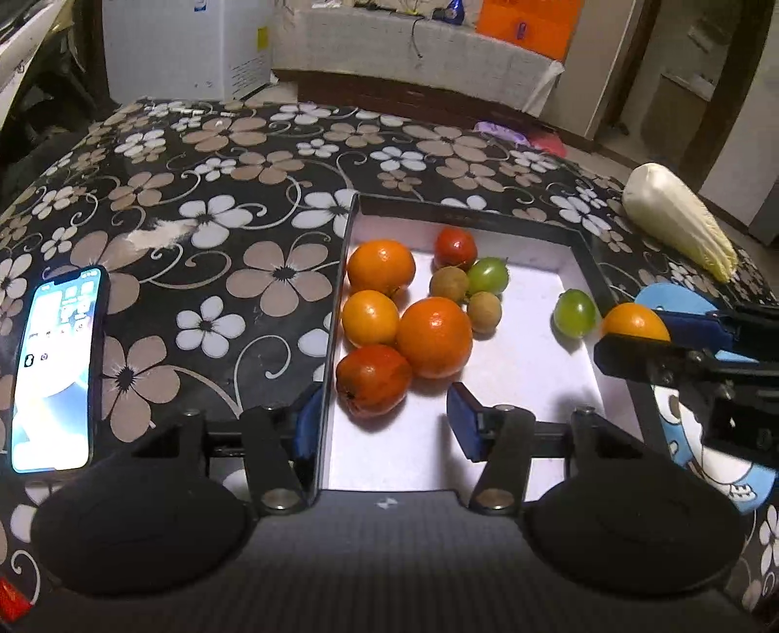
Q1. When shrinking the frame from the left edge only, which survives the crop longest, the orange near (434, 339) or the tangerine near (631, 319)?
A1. The tangerine.

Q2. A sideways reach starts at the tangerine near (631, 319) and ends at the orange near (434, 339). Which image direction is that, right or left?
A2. Left.

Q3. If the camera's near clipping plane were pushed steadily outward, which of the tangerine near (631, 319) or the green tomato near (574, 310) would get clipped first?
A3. The tangerine.

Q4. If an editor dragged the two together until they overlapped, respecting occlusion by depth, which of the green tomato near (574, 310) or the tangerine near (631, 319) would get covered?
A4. The green tomato.

